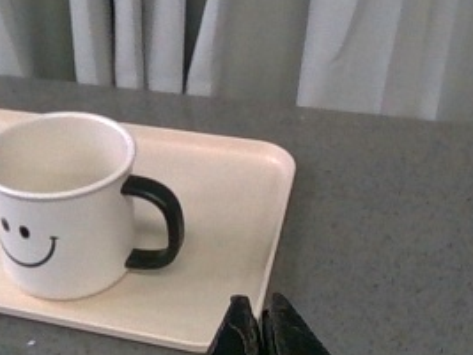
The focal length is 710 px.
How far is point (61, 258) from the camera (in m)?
0.414
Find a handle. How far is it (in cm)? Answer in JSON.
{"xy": [137, 185], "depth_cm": 41.1}
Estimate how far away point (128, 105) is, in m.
0.668
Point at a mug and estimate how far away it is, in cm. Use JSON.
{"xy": [57, 254], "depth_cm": 41.1}
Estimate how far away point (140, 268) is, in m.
0.453
